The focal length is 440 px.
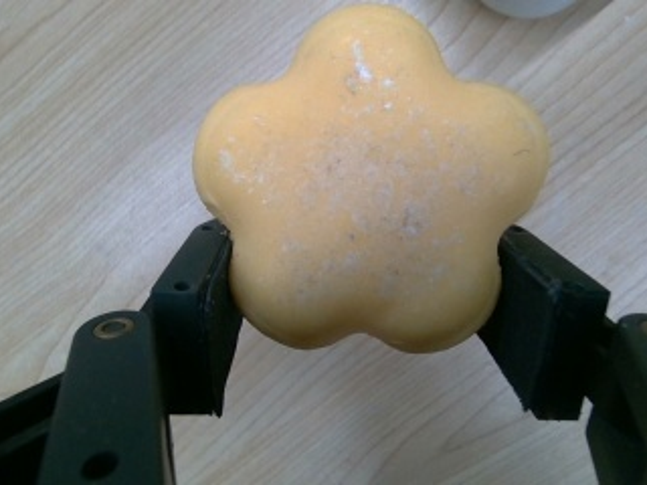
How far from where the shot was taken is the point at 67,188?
6.44 inches

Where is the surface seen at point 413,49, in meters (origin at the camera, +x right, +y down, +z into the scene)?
(0.016, -0.034, 0.077)

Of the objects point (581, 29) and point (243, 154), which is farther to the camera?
point (581, 29)

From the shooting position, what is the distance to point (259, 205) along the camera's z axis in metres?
0.08

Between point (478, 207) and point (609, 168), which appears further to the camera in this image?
point (609, 168)

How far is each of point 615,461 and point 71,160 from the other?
0.18 m

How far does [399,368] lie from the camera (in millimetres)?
164

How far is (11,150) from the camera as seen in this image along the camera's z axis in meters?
0.16

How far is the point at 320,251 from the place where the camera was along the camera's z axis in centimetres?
7.7

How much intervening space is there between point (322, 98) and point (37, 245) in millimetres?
145

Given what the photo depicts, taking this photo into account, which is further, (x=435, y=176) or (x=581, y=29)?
(x=581, y=29)

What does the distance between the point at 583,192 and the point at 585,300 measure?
9.7 centimetres

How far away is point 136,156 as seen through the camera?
0.16m

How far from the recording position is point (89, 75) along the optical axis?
15.8 cm

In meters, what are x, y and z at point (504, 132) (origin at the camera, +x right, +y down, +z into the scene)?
(0.032, -0.019, 0.077)

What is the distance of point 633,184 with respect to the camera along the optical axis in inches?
5.94

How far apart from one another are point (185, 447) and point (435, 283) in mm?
142

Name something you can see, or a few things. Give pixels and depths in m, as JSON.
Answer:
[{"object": "flower-shaped soap", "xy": [373, 176], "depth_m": 0.076}]
